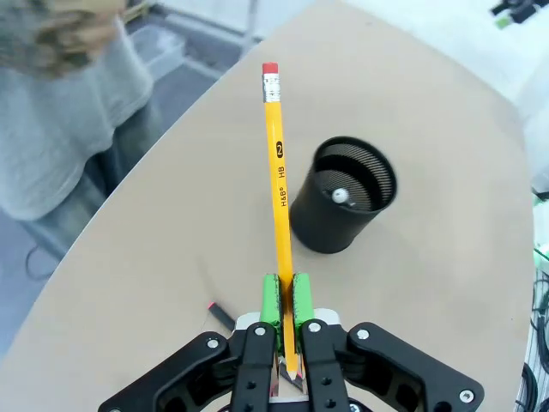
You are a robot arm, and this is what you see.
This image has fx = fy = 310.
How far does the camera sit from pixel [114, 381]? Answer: Approximately 9.2 inches.
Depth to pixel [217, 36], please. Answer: It's roughly 75.3 inches from the lens.
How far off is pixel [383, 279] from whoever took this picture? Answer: I'd estimate 12.9 inches.
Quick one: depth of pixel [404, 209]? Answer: Somewhere near 14.9 inches.
